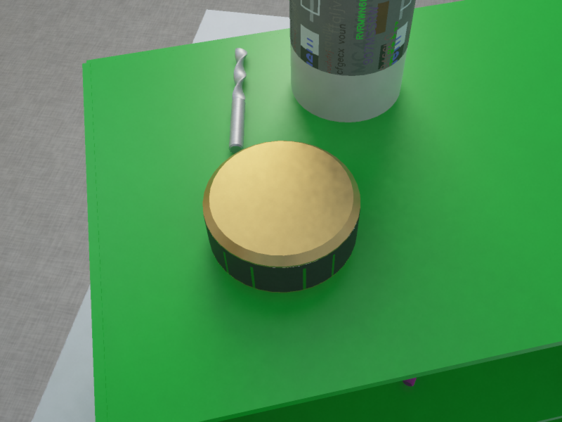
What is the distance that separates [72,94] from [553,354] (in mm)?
1695

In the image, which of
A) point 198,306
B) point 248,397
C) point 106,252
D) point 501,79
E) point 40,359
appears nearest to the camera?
point 248,397

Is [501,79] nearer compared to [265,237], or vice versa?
[265,237]

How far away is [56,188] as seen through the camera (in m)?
1.660

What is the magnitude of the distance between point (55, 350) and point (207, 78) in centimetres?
112.2

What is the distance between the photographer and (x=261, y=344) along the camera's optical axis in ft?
1.046

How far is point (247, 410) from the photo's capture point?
11.76 inches

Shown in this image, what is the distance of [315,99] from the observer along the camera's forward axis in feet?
1.324

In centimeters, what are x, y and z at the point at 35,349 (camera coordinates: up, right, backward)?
(-30.8, -54.8, -138.7)

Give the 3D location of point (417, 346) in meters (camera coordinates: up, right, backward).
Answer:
(-0.069, 0.069, -0.316)

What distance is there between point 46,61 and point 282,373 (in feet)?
6.232

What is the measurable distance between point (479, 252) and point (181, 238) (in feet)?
0.555

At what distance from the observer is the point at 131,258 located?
1.154 ft

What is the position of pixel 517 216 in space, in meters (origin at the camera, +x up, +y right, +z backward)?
(-0.003, 0.138, -0.362)

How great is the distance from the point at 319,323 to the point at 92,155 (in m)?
0.185

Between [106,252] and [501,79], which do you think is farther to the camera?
[501,79]

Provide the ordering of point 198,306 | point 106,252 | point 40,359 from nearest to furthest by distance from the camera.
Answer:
1. point 198,306
2. point 106,252
3. point 40,359

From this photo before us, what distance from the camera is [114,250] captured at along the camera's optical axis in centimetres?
35.5

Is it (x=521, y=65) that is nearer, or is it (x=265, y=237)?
(x=265, y=237)

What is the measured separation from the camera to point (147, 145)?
1.320 feet

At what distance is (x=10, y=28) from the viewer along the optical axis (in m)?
2.072

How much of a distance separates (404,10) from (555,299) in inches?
7.06

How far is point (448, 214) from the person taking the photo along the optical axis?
0.364 m
